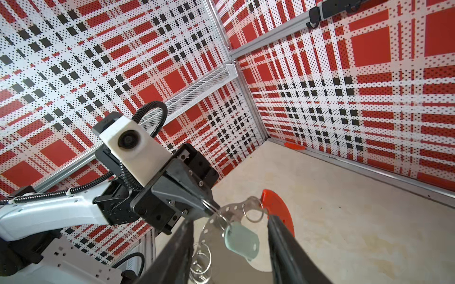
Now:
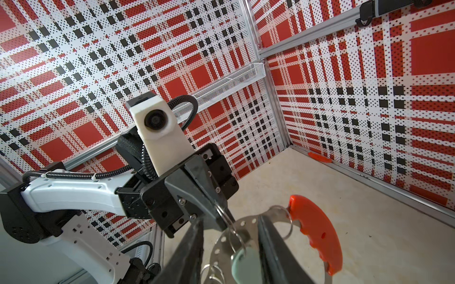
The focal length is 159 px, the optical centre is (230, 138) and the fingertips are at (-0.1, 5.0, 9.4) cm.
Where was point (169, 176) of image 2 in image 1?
[155, 185]
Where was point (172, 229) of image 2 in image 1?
[168, 227]
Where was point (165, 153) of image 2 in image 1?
[144, 165]
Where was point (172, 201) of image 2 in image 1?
[162, 205]
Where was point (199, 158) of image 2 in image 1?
[179, 161]
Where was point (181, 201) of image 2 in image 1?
[171, 202]
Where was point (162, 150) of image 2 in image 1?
[141, 164]
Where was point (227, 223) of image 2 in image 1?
[213, 211]
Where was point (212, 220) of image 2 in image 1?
[201, 211]
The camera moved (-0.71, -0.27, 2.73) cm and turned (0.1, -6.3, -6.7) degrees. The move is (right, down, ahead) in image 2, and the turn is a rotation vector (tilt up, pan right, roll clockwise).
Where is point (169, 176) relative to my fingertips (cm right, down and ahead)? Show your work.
Same point in image 1: (155, 185)
Lens distortion: small
Without the rotation = (155, 185) rotated by (-0.1, 6.3, 6.7) degrees = (171, 175)
Disparity in x = 171 - 169 = 2 px, too small to triangulate
Depth ~ 16.6 cm
Right of the camera ~ -6.3 cm
Down from the camera ~ 3.7 cm
Offset = (right, down, depth) - fingertips = (-6.3, 3.7, 16.6) - (-0.1, 5.0, 9.4) = (-6.2, -1.3, 7.2) cm
Is that point where the fingertips would close? no
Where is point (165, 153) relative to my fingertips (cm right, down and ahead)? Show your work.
Same point in image 1: (144, 165)
Lens distortion: small
Without the rotation = (144, 165) rotated by (-0.1, 6.3, 6.7) degrees = (163, 155)
Disparity in x = 163 - 165 = -2 px, too small to triangulate
Depth ~ 18.0 cm
Right of the camera = (x - centre x) * depth / focal length = (165 - 230) * 18.0 / 159 = -7.4 cm
Down from the camera = (y - centre y) * depth / focal length = (153 - 138) * 18.0 / 159 = 1.7 cm
Offset = (right, down, depth) - fingertips = (-7.4, 1.7, 18.0) - (-0.1, 5.0, 9.4) = (-7.3, -3.3, 8.6) cm
Is that point where the fingertips would close? no
